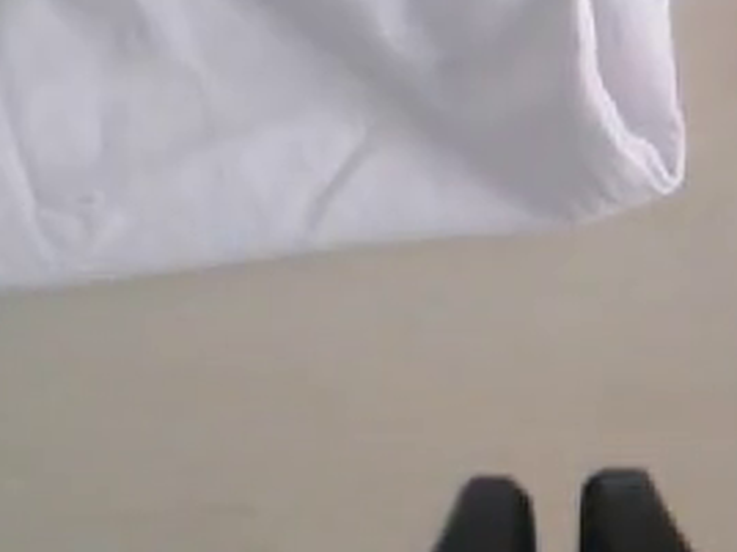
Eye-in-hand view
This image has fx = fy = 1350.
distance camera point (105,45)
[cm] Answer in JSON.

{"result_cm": 25.5}

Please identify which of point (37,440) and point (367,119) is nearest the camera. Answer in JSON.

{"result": "point (367,119)"}

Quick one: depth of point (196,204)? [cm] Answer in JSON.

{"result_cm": 25.7}

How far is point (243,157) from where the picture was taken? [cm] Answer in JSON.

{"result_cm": 25.2}

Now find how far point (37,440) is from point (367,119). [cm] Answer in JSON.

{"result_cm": 9.5}

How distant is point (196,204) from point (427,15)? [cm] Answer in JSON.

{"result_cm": 5.7}

